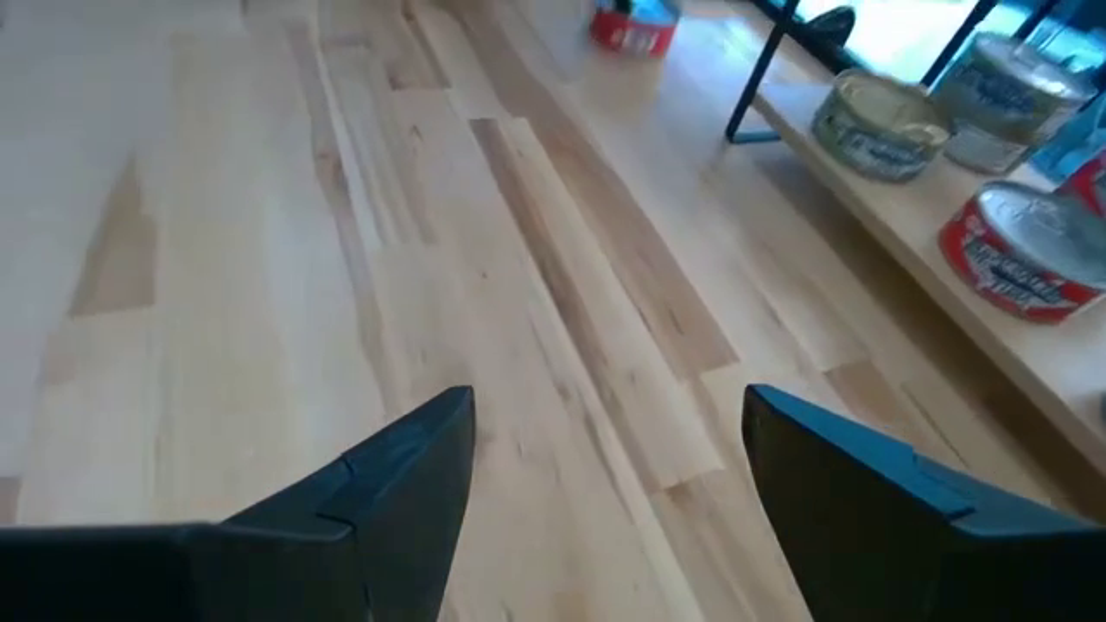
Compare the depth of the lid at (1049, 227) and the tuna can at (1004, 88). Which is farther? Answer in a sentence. Between the lid at (1049, 227) and the tuna can at (1004, 88), the object deeper in the scene is the tuna can.
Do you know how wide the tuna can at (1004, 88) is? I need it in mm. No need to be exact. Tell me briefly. The tuna can at (1004, 88) has a width of 80 millimeters.
